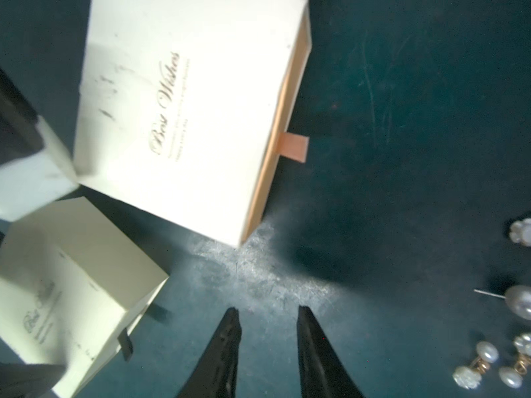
1. How far should I advance the hand so its fingertips are level with the box near (72, 286)? Use centimetres. No need to be exact. Spell it out.
Two centimetres
2. Say whether the box near (72, 286) is left of the gripper.
Yep
3. up or down, gripper frame, gripper line to the pearl earring near (466, 375), how far
Use centimetres. No need to be exact. Spell it out.
Down: four centimetres
4. Depth to the pearl earring near (466, 375), please. Use centimetres. No need to be exact. Spell it out.
Twelve centimetres
5. By how much, and which way, is the pearl earring near (466, 375) off to the side of the gripper? Use centimetres. No need to be exact. Spell it out.
Right: eleven centimetres
